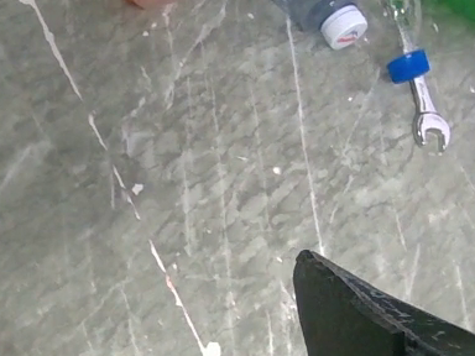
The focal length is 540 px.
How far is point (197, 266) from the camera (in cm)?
37.9
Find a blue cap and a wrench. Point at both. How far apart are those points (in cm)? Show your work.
Blue cap: pixel (410, 66), depth ≈ 43.0 cm
Wrench: pixel (428, 124), depth ≈ 45.6 cm
Gap across the image ≈ 5.2 cm
Depth gap = 45.6 - 43.0 = 2.6 cm
Straight-line distance = sqrt(gap across the image^2 + depth gap^2) = sqrt(5.2^2 + 2.6^2) = 5.8 cm
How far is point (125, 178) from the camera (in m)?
0.379
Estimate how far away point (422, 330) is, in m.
0.089
